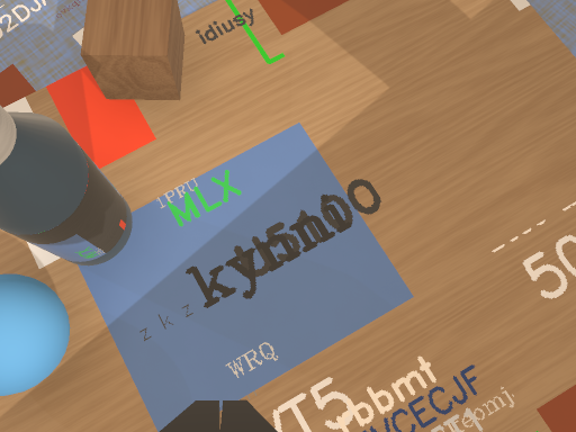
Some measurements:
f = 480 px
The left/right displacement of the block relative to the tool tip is 2 in left.
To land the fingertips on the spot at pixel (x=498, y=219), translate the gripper 7 in right, 2 in up and 7 in forward.
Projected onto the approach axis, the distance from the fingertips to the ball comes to 4 in.
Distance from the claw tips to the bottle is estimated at 5 in.
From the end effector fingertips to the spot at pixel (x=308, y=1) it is 12 in.
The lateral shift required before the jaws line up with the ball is 4 in left.
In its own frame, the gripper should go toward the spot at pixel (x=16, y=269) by 5 in left and 1 in up.
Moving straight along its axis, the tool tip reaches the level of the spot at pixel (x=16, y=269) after 7 in.
